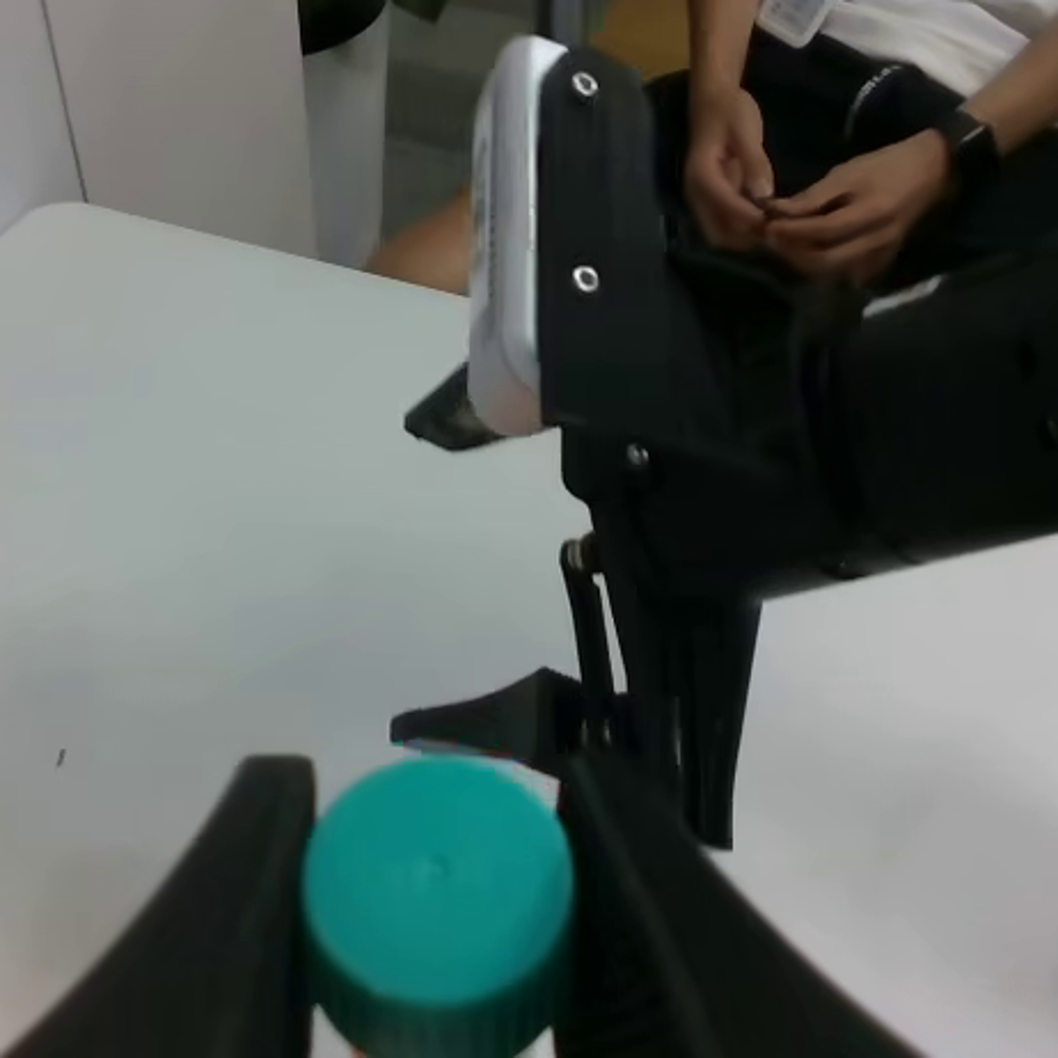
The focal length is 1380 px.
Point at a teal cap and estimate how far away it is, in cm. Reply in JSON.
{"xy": [438, 864], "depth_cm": 10.0}
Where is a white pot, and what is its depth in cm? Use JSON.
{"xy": [346, 74], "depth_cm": 124.2}
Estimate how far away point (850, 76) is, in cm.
104.3
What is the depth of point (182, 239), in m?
0.768
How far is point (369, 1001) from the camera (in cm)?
9.4
